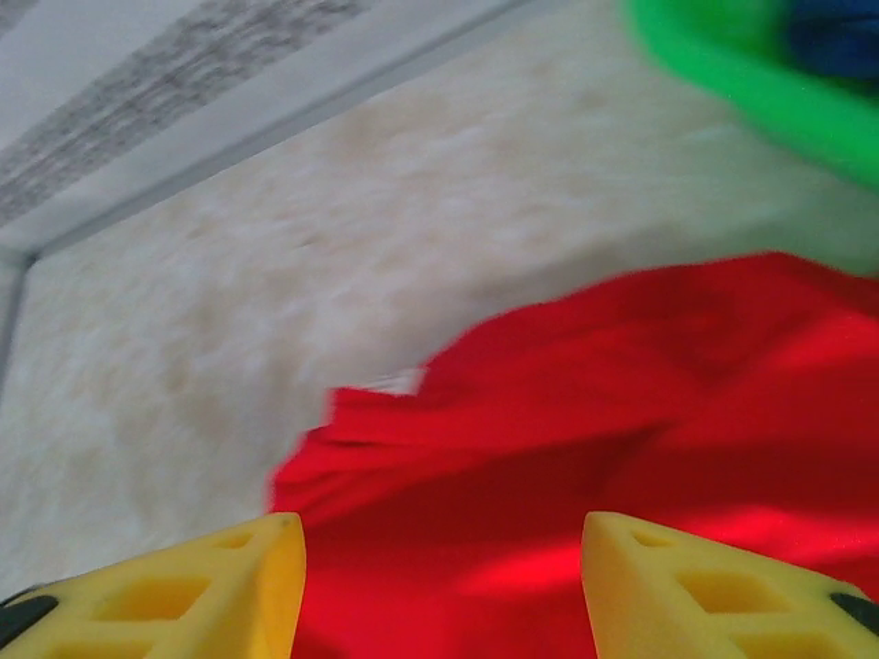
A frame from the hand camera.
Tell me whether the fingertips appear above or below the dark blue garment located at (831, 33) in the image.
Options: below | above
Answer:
below
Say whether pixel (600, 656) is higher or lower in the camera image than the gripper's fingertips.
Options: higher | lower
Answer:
lower
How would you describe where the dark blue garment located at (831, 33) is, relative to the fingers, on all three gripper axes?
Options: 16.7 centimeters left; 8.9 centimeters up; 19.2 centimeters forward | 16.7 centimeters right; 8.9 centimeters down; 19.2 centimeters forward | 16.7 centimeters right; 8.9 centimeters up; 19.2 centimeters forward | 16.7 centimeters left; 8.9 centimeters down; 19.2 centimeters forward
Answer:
16.7 centimeters right; 8.9 centimeters up; 19.2 centimeters forward
